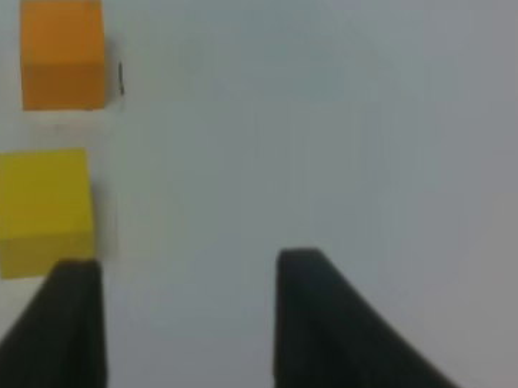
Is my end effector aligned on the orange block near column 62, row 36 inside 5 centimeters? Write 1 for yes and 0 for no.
0
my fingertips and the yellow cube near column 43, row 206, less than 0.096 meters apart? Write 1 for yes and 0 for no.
0
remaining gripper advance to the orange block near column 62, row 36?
11.0 inches
